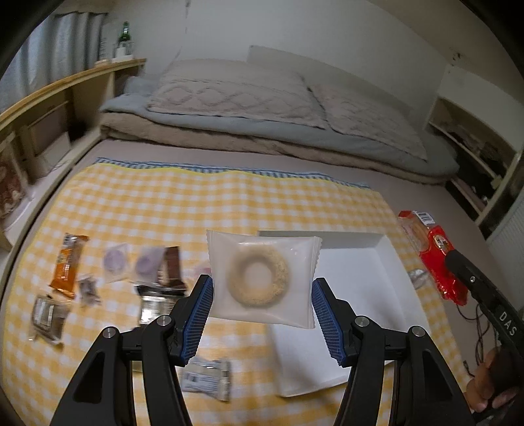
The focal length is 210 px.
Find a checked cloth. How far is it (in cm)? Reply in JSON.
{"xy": [229, 203], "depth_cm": 46.6}
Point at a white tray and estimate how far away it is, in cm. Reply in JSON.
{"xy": [369, 294], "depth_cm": 36.4}
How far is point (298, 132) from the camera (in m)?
0.70
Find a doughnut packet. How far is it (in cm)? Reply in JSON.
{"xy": [262, 278], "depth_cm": 11.8}
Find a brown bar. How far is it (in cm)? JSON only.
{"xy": [170, 268], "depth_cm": 32.1}
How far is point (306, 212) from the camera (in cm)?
49.5
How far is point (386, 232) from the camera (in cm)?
51.0
